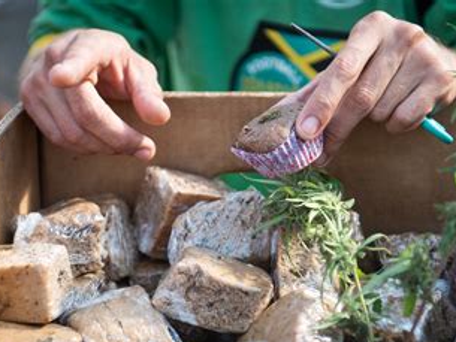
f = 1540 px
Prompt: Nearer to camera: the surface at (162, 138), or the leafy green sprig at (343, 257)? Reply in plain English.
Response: The leafy green sprig at (343, 257) is in front.

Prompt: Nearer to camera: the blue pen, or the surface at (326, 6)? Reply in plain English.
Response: The blue pen is in front.

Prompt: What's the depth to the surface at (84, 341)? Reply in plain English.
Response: 101.6 centimeters.

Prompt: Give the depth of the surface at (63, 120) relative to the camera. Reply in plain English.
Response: I'd estimate 116.5 centimeters.

